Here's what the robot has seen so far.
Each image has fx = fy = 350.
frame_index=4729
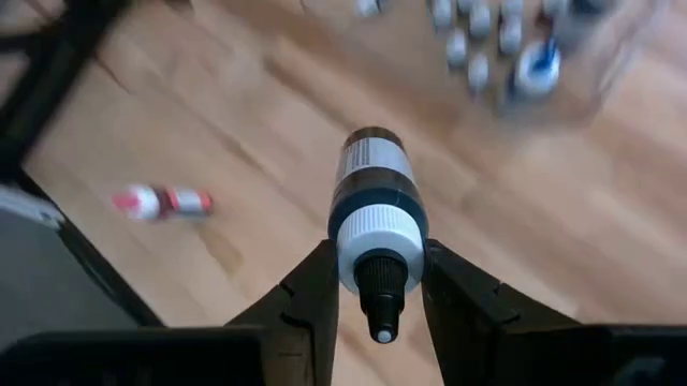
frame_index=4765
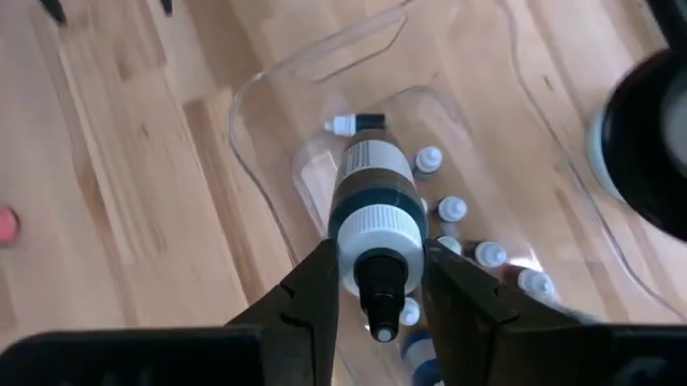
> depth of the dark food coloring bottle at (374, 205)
Somewhere near 108 mm.
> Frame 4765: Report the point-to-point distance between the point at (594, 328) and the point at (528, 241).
About 271 mm, straight-line.
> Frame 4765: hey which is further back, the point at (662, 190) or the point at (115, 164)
The point at (115, 164), it's more distant.
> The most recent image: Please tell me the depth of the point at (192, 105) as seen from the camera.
I'd estimate 299 mm.
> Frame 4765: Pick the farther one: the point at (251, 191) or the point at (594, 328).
The point at (251, 191) is deeper.
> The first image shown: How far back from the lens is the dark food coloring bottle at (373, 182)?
It's 116 mm away.
